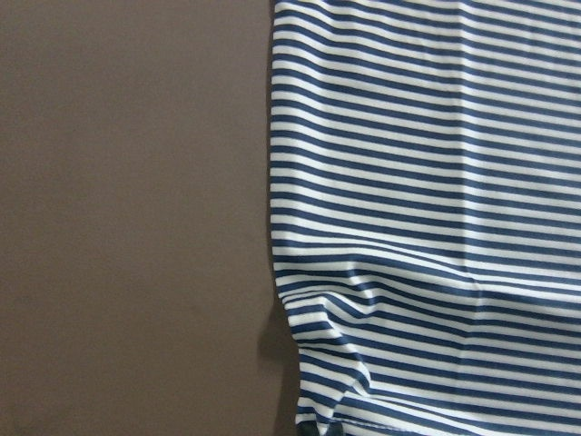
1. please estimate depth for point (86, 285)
about 16.3cm
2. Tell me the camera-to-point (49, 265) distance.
about 16.2cm
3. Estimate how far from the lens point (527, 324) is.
about 17.8cm
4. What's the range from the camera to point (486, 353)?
about 17.6cm
